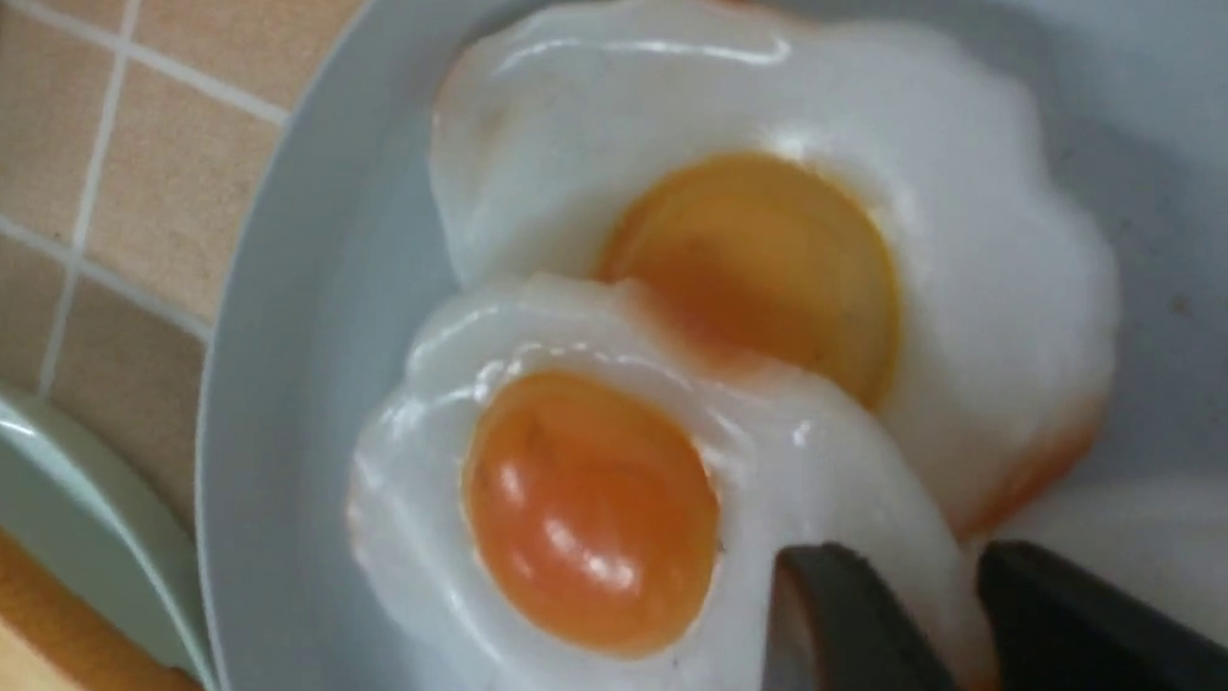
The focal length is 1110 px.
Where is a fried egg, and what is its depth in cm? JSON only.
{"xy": [724, 151], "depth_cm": 12.9}
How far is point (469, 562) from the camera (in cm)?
14.0
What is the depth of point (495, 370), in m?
0.14
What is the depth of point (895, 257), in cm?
12.1
